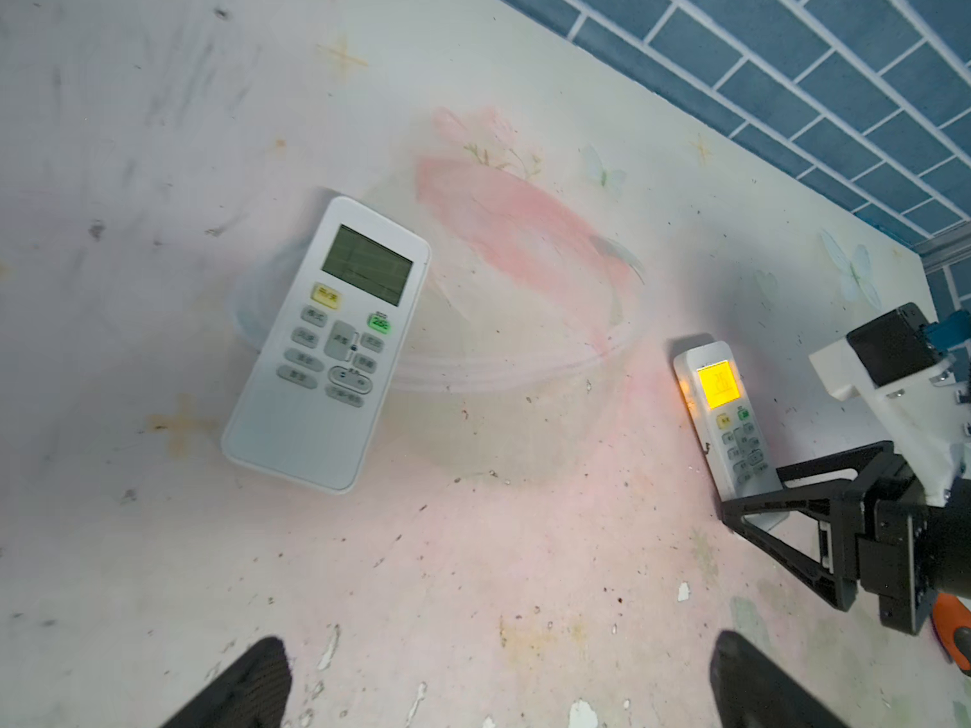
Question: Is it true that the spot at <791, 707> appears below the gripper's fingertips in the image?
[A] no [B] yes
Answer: B

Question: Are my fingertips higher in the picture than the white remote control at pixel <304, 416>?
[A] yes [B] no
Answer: B

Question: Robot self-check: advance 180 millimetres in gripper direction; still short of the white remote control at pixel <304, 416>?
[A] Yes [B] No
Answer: B

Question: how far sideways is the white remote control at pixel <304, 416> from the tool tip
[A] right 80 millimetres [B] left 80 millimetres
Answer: B

